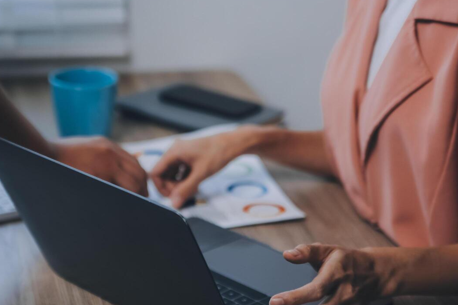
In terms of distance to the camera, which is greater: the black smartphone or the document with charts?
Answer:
black smartphone
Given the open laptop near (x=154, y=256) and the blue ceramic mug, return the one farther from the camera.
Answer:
blue ceramic mug
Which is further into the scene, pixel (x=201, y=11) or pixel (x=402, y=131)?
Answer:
pixel (x=201, y=11)
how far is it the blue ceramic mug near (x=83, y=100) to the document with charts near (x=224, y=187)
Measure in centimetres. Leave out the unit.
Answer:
22.1
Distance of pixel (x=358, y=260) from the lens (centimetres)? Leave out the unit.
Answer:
85.6
